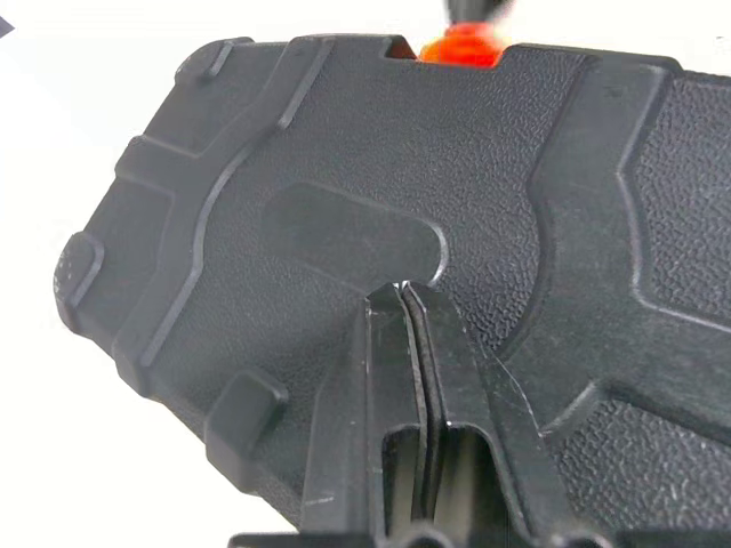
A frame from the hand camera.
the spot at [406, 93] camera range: 0.131 metres
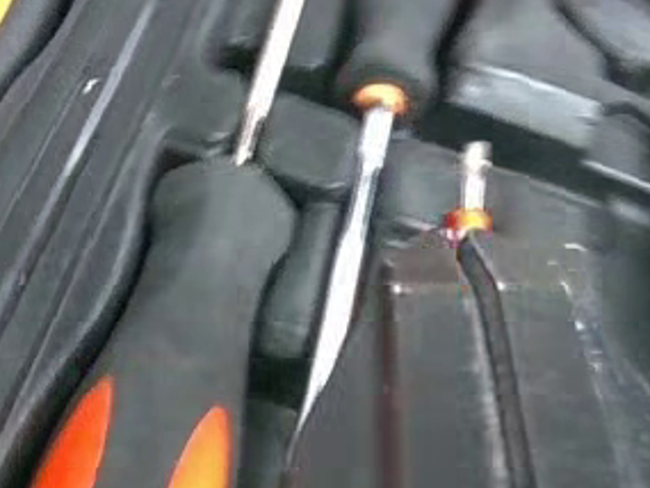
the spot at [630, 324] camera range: 0.182 metres
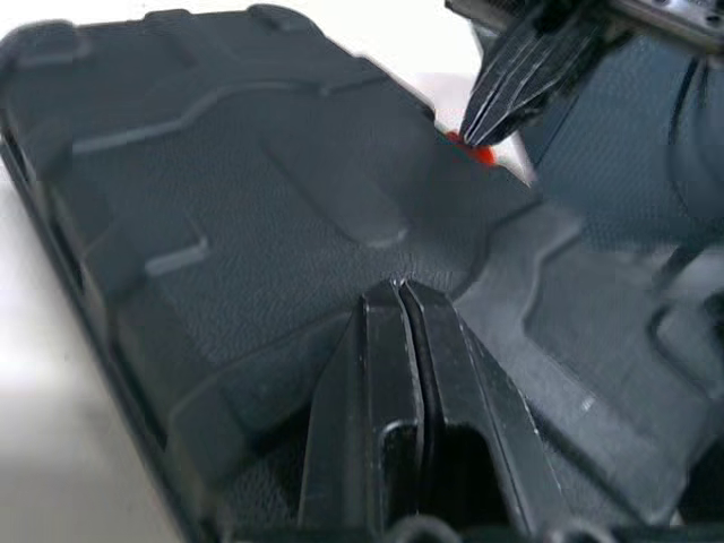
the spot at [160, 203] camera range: 0.116 metres
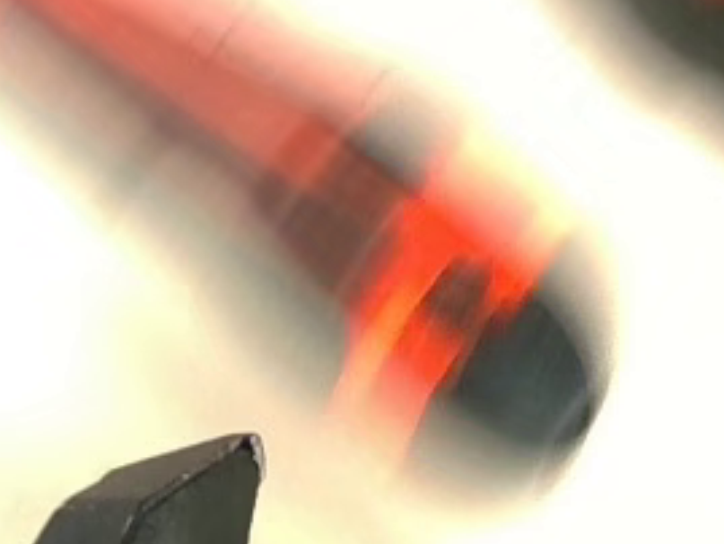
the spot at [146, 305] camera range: 0.163 metres
